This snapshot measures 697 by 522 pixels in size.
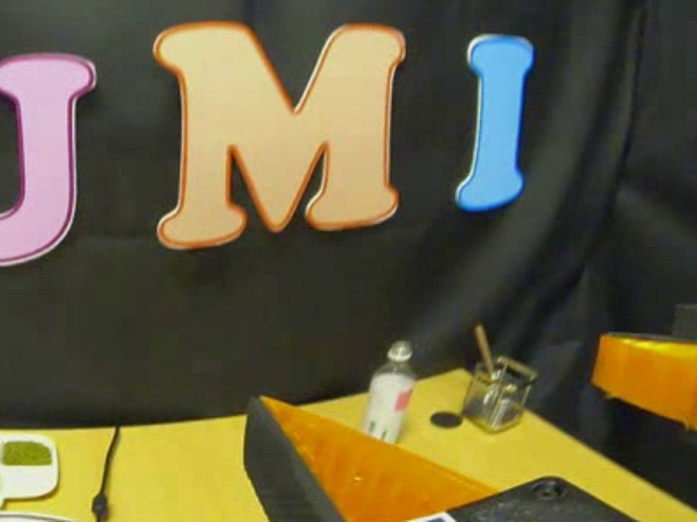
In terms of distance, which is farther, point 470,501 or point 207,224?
point 207,224

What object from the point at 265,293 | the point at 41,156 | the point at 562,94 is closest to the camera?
the point at 41,156

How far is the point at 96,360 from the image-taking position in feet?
2.29

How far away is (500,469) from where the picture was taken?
2.369ft

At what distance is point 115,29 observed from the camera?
21.22 inches

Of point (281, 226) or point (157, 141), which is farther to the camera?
point (281, 226)

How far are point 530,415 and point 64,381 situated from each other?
72.7 cm

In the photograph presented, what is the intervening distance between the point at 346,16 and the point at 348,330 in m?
0.49

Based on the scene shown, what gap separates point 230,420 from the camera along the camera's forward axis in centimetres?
82.1

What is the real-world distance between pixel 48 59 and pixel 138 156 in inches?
6.57

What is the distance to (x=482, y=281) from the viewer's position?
92.8 centimetres

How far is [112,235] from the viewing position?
62.9 cm

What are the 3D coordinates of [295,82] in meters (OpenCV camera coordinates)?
(-0.056, -0.241, 0.647)

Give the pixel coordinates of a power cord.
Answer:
(101, 498)

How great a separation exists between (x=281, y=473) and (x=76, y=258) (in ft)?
1.95

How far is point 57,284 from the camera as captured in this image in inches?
24.71

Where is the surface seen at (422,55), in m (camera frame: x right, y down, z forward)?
(0.117, -0.296, 0.715)

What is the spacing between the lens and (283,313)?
0.78m
